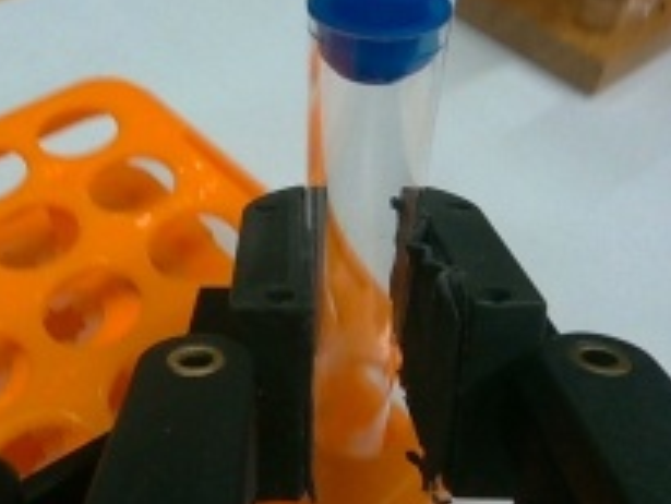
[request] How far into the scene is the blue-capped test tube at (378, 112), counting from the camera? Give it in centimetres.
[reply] 6.4 centimetres
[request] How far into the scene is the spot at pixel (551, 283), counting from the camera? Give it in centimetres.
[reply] 19.9 centimetres
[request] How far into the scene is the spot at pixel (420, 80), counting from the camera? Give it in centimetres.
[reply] 6.4 centimetres
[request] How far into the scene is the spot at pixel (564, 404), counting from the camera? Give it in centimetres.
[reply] 6.7 centimetres
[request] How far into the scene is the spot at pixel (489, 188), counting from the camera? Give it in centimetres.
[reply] 22.2 centimetres
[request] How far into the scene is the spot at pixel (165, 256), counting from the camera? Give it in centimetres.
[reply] 13.5 centimetres
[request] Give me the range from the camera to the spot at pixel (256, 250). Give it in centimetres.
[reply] 8.6 centimetres
